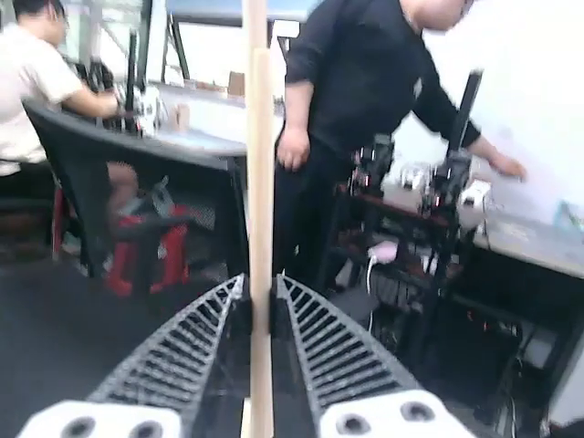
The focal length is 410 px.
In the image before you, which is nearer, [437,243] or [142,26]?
[437,243]

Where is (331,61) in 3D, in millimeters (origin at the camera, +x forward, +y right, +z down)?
(1099, 78, -421)

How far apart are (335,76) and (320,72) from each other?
42 mm

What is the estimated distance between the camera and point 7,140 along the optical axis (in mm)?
1310

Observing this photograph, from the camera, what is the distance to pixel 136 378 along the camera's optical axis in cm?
8.4

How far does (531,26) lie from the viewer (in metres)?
1.527

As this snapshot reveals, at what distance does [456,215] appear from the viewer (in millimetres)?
1086

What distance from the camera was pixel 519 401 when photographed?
59.27 inches

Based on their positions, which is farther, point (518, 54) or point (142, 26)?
point (142, 26)

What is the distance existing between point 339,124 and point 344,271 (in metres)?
0.448

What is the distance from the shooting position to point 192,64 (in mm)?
2406

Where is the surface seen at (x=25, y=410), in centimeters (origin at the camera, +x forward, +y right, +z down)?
(37.7, -25.6, 17.6)

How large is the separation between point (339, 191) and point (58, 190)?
1.079 meters

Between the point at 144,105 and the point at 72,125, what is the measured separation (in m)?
1.450

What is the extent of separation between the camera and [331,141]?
3.740 ft

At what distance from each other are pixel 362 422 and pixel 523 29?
6.031 feet

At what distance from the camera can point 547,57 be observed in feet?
4.992

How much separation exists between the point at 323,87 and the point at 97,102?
2.877 feet

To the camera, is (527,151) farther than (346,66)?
Yes

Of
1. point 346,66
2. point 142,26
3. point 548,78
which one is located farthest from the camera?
point 142,26

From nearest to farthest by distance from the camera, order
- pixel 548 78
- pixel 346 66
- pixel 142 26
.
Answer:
1. pixel 346 66
2. pixel 548 78
3. pixel 142 26

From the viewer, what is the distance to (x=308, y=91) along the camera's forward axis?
1061 mm

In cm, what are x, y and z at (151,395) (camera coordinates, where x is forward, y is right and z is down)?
(8.1, -3.0, 3.5)
